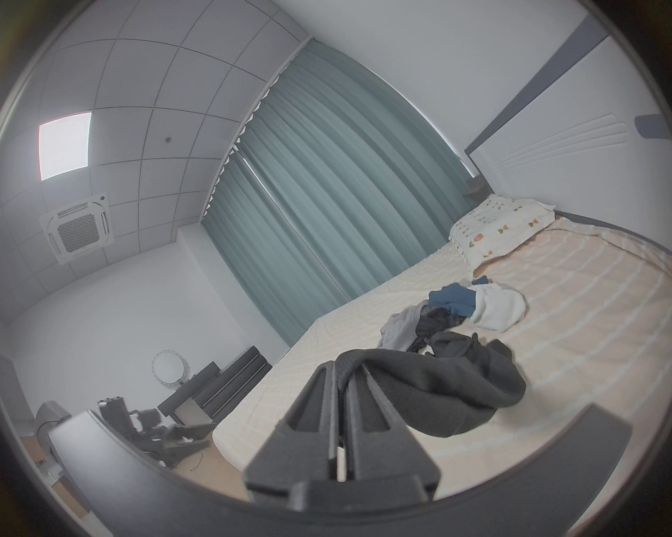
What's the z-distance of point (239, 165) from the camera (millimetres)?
Around 2055 mm

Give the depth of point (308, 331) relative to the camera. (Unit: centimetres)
Around 173.7 cm

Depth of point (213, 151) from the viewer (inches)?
Around 72.2 in

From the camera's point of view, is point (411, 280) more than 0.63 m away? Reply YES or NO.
YES

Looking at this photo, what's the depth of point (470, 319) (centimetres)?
Around 39.8 cm

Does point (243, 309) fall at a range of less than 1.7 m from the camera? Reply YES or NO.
NO

